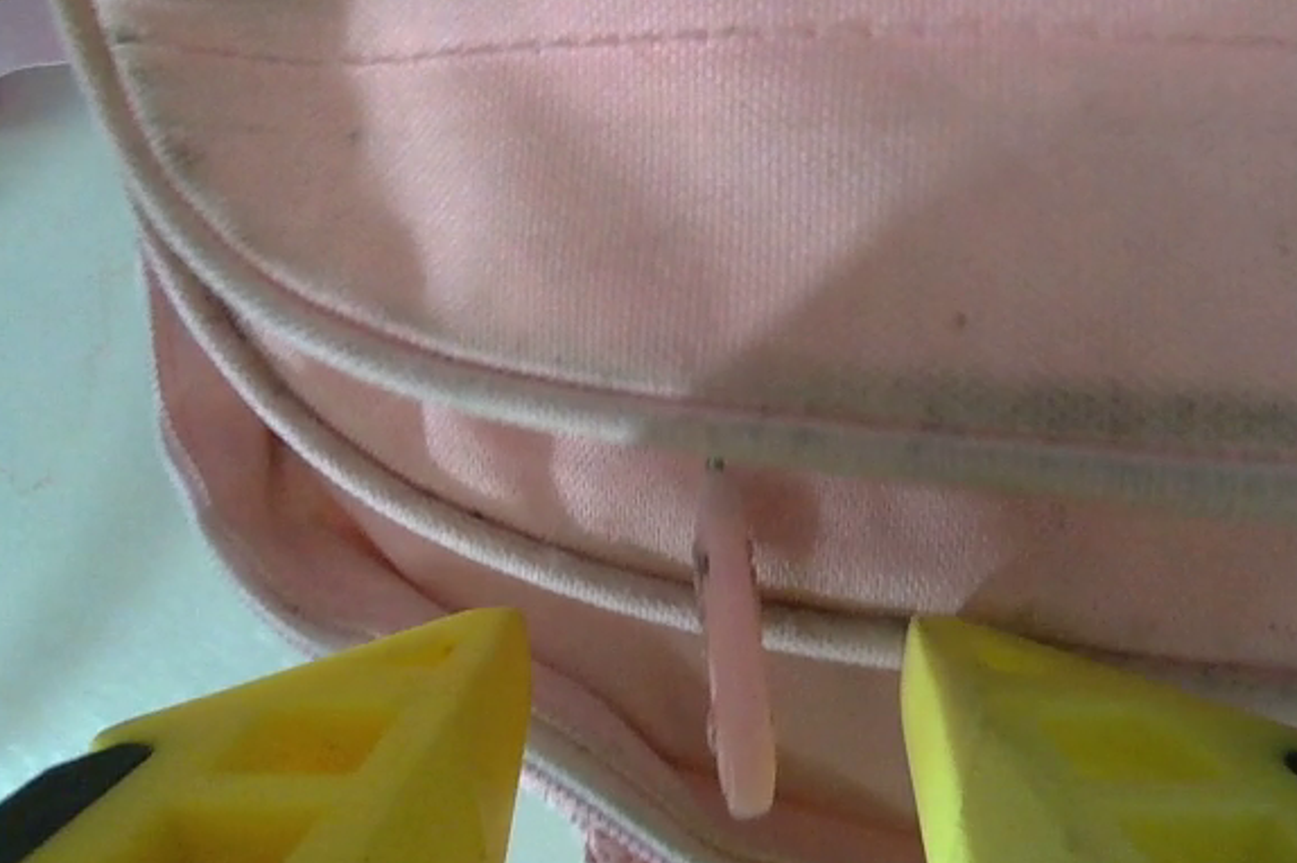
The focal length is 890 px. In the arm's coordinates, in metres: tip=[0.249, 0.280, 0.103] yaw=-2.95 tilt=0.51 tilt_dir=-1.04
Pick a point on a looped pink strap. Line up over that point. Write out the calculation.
Looped pink strap: pixel (740, 721)
Spot straight below the gripper: (720, 654)
Offset right in the picture ~ 0.003 m
Offset up in the picture ~ -0.005 m
Picture right, in the arm's axes = (cos(yaw), sin(yaw)) = (cos(-2.95), sin(-2.95)) = (-0.982, -0.190)
Picture up, in the arm's axes = (-sin(yaw), cos(yaw)) = (0.190, -0.982)
Move = offset right * picture right + offset up * picture up = 0.003 * (-0.982, -0.190) + (-0.005) * (0.190, -0.982) = (-0.004, 0.004) m
New position = tip + move = (0.249, 0.280) + (-0.004, 0.004) = (0.245, 0.284) m
Distance to move = sqrt((-0.004)**2 + 0.004**2) = 0.006 m
Lined up before moving (within 0.02 m)? 0.006 < 0.02, so yes
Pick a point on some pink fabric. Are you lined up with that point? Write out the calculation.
Pink fabric: pixel (975, 154)
Spot straight below the gripper: (720, 654)
Offset right in the picture ~ 0.026 m
Offset up in the picture ~ 0.050 m
Picture right, in the arm's axes = (cos(yaw), sin(yaw)) = (cos(-2.95), sin(-2.95)) = (-0.982, -0.190)
Picture up, in the arm's axes = (-sin(yaw), cos(yaw)) = (0.190, -0.982)
Move = offset right * picture right + offset up * picture up = 0.026 * (-0.982, -0.190) + 0.050 * (0.190, -0.982) = (-0.016, -0.054) m
New position = tip + move = (0.249, 0.280) + (-0.016, -0.054) = (0.233, 0.226) m
Distance to move = sqrt((-0.016)**2 + (-0.054)**2) = 0.056 m
Lined up (within 0.02 m)? 0.056 >= 0.02, so no
